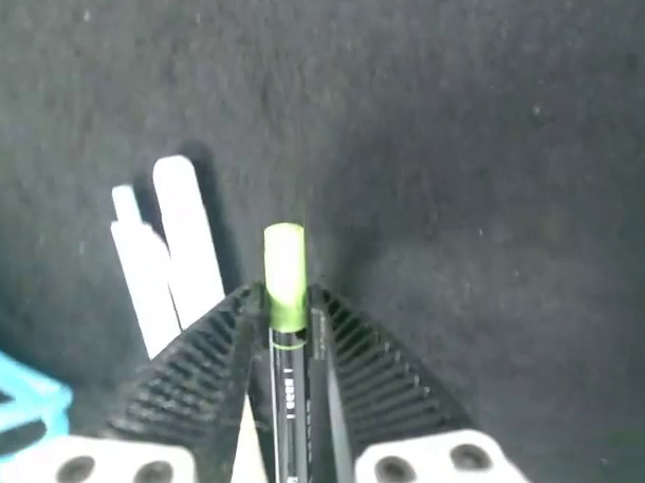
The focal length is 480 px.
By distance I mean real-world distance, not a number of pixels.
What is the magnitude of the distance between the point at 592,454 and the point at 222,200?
0.496 ft

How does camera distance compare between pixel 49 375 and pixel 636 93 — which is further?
pixel 49 375

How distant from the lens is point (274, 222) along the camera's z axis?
147 millimetres

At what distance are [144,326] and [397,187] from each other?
0.090 meters

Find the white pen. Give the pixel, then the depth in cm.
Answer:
(188, 254), 14.1 cm

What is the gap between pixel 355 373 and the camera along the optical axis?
9.5cm

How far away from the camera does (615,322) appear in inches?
5.89

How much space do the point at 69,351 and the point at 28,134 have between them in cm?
7.2

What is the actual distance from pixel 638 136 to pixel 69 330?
0.611ft

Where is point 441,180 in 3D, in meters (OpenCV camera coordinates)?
(0.035, -0.018, 0.141)

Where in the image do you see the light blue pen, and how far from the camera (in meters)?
(141, 280), 0.146 meters

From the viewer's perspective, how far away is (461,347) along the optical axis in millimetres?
155

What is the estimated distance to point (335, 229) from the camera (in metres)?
0.147

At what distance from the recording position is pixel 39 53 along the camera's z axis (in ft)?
0.456

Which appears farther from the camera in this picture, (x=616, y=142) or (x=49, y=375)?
(x=49, y=375)

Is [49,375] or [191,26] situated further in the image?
[49,375]

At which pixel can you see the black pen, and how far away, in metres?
(286, 270), 0.120 metres

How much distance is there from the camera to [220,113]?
5.51 inches

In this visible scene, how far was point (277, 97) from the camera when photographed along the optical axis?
5.43 inches

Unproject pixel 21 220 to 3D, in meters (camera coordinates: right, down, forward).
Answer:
(-0.094, -0.007, 0.152)
